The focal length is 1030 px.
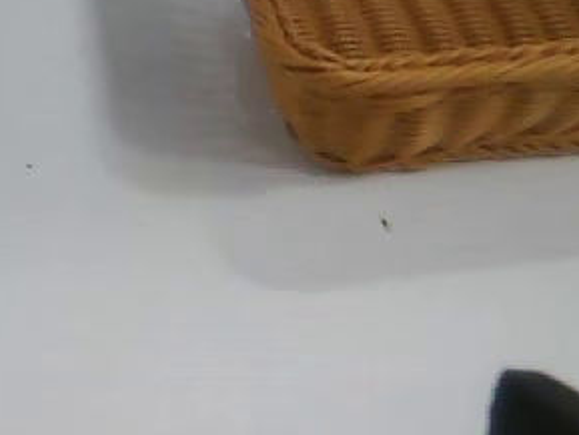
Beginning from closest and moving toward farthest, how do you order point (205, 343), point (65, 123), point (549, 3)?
point (205, 343), point (65, 123), point (549, 3)

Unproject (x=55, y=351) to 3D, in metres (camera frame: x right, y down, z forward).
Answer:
(-0.087, 0.050, 0.377)

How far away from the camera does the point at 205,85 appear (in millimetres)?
477

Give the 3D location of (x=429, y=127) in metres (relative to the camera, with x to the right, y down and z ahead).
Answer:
(0.054, -0.035, 0.413)

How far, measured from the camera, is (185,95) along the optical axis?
0.47 meters

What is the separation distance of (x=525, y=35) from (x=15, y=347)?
281mm

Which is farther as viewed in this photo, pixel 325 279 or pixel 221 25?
pixel 221 25

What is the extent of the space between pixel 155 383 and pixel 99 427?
27 millimetres

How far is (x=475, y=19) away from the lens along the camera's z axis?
507mm

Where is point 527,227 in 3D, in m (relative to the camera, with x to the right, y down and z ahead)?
(0.097, 0.004, 0.440)

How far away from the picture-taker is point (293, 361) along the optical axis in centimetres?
38.7

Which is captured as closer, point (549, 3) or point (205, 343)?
point (205, 343)

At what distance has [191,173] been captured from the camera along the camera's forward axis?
440 mm

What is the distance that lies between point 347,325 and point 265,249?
46 millimetres

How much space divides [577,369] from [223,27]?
0.750 ft

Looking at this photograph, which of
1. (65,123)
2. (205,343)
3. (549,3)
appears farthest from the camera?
(549,3)

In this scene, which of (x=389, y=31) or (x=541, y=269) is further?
(x=389, y=31)

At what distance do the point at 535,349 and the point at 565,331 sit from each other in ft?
0.05

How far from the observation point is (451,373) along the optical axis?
1.289 ft

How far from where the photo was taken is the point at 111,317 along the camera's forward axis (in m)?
0.39

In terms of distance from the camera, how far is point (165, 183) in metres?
0.44

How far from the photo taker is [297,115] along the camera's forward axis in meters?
0.41

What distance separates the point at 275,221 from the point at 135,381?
0.09 meters
